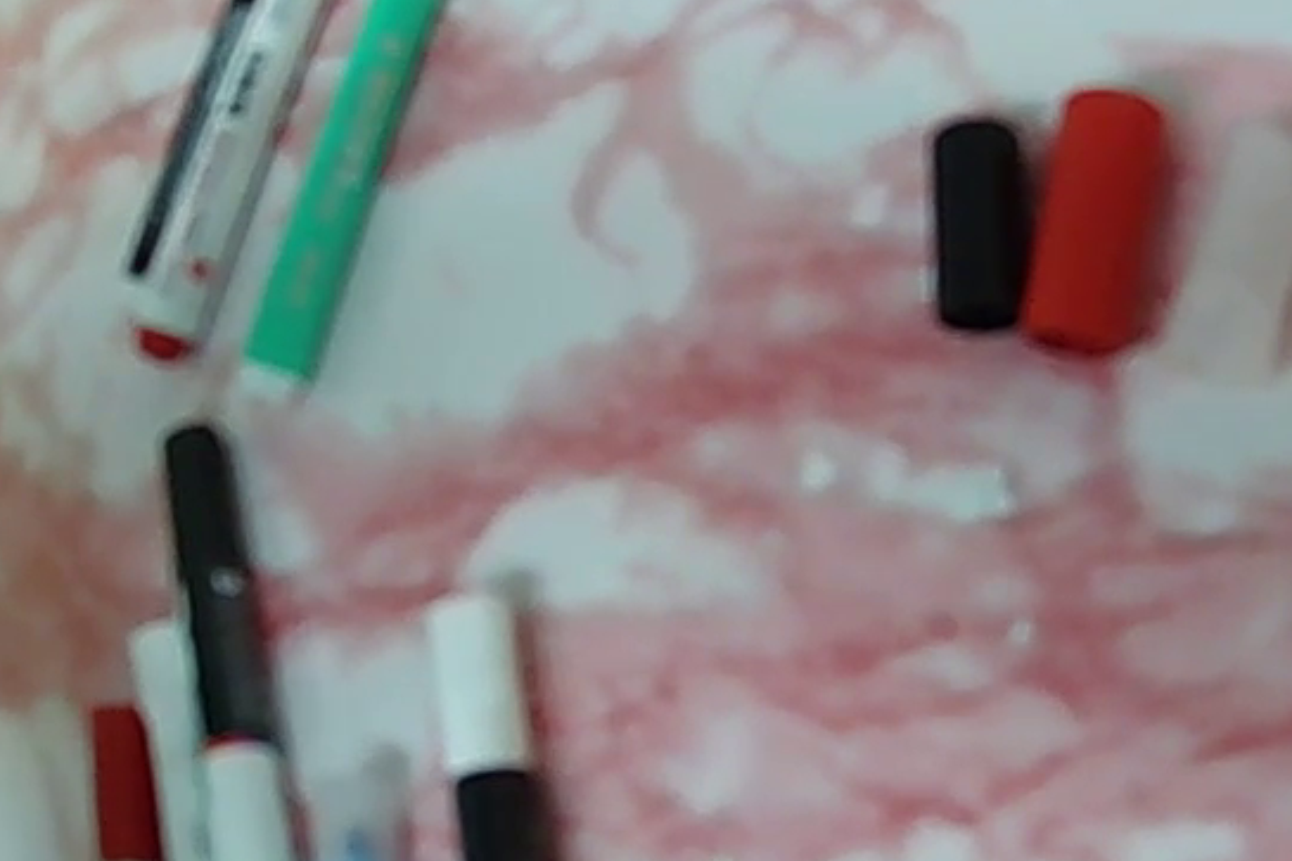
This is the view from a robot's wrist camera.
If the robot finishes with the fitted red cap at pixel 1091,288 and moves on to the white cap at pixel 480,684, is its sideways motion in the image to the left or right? left
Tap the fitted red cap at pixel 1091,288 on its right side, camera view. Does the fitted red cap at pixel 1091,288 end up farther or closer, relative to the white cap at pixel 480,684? closer
